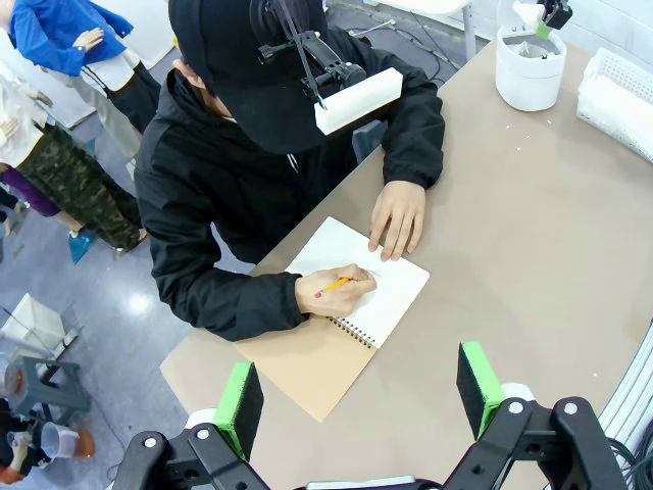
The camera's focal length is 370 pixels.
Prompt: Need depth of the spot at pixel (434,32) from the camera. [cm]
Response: 215.7 cm

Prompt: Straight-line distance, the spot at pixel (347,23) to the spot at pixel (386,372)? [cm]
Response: 266.5 cm

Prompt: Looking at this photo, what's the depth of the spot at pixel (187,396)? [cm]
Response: 58.2 cm

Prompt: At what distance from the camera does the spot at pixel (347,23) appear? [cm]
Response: 241.4 cm

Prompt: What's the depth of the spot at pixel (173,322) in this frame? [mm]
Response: 1689 mm

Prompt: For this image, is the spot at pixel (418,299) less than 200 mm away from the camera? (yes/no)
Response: no

